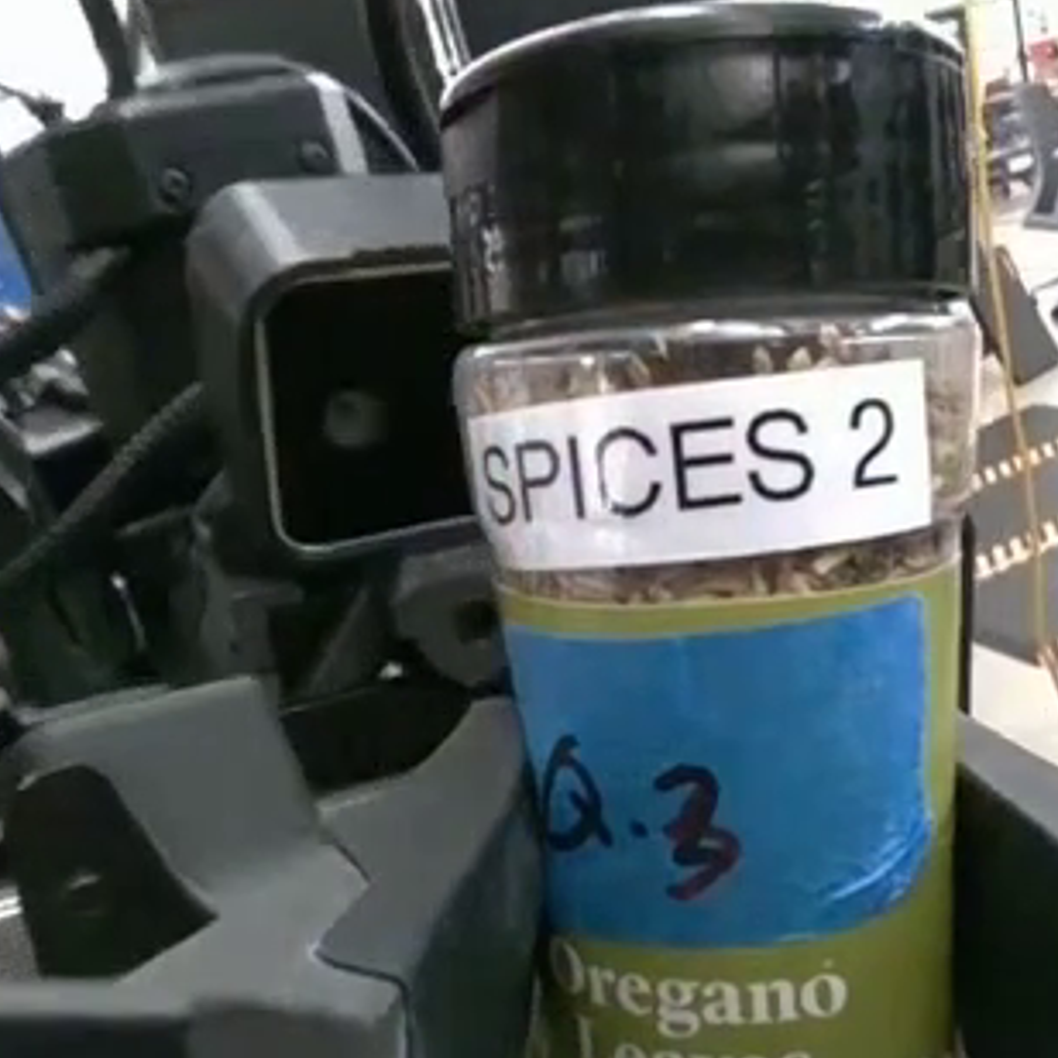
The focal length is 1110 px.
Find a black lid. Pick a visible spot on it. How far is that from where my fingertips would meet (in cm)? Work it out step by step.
Where the fingertips would meet: at (733, 752), depth: about 10.9 cm
Black lid: at (702, 149), depth: about 7.6 cm
Ahead = object depth - fingertip depth = 7.6 - 10.9 = -3.3 cm
Right of the fingertips: about -0.5 cm
Down from the fingertips: about -4.7 cm
Total distance = sqrt(ahead^2 + right^2 + down^2) = sqrt((-3.3)^2 + (-0.5)^2 + (-4.7)^2) = 5.8 cm
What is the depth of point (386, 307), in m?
0.151
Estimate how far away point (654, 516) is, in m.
0.079
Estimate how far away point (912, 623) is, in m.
0.083
